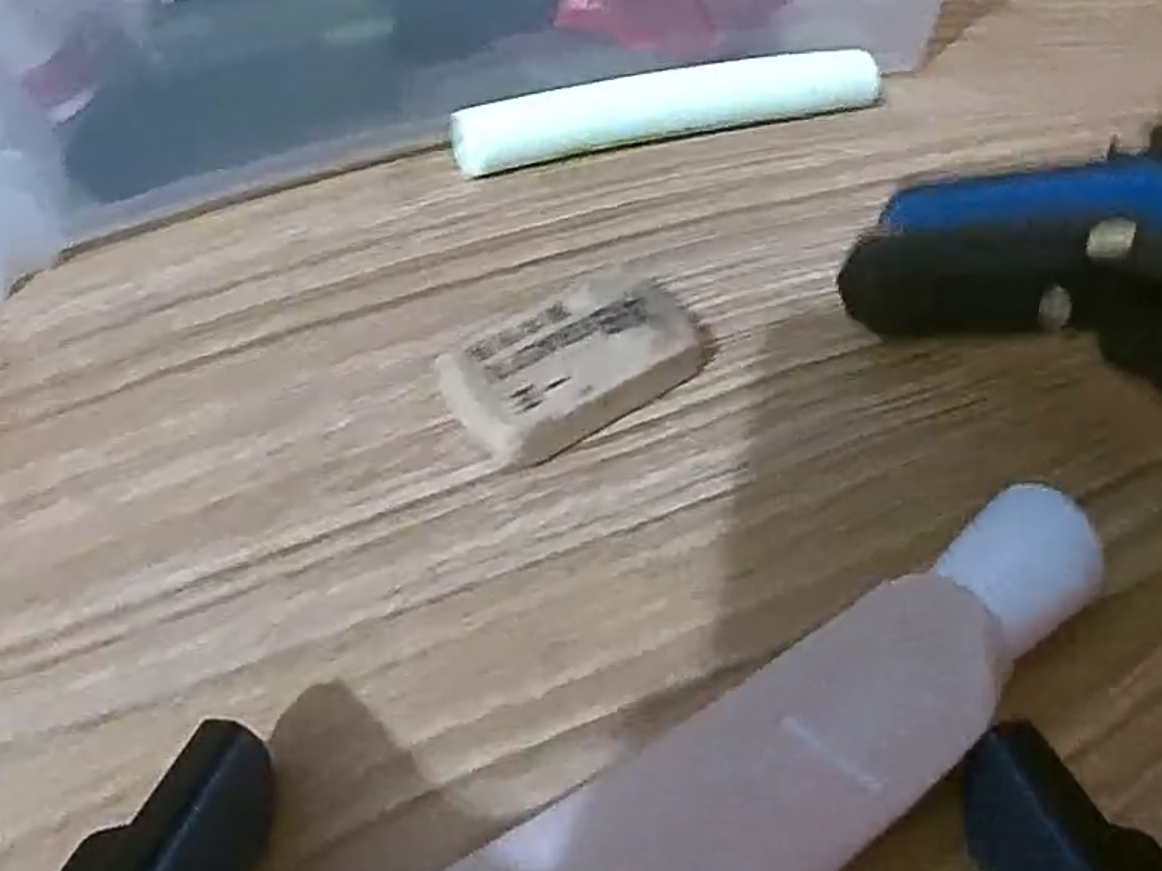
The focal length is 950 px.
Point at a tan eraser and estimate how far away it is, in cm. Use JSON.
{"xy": [573, 368], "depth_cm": 15.4}
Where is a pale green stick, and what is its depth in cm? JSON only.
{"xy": [665, 114], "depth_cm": 20.6}
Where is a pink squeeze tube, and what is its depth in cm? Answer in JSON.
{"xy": [696, 868], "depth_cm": 10.4}
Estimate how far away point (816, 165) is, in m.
0.213
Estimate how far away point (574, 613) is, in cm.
13.9
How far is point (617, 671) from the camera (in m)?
0.134
